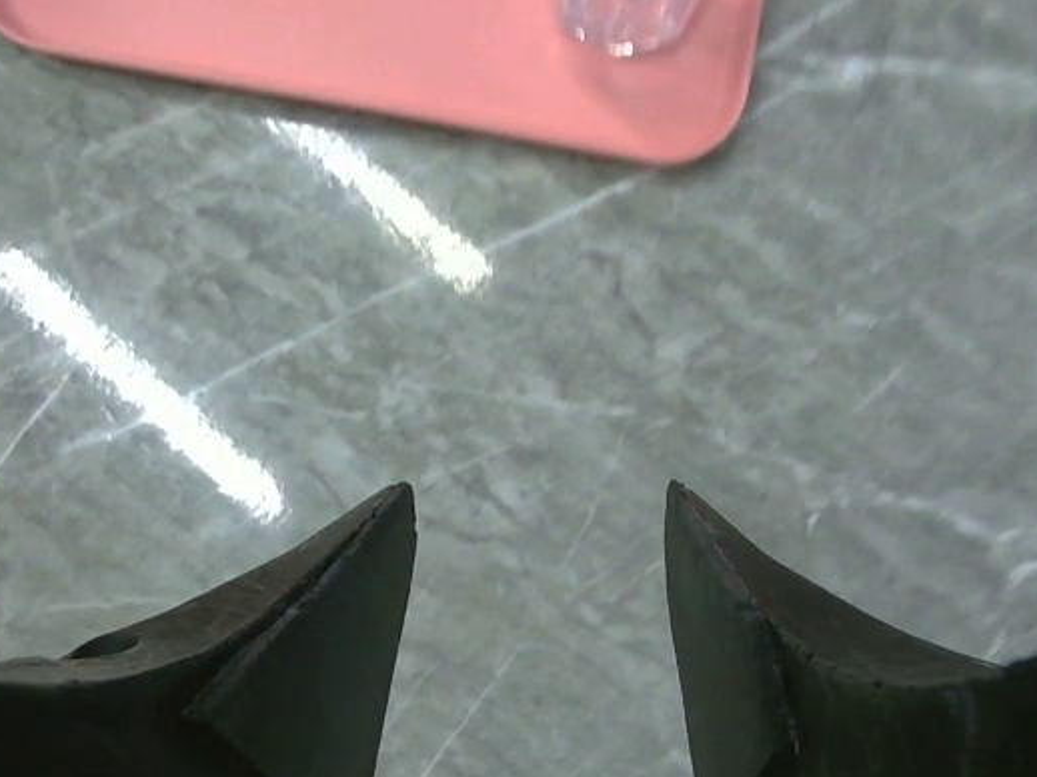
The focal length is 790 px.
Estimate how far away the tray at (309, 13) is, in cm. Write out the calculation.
True span ≈ 28.4 cm
Edges: (33, 49), (757, 49)
Apparent span = 757 − 33 = 724 px
Depth = focal length × true span / apparent span = 790 × 28.4 / 724 = 31.0 cm
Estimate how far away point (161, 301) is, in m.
0.310
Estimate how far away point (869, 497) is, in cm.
31.6
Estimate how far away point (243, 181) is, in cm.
31.3
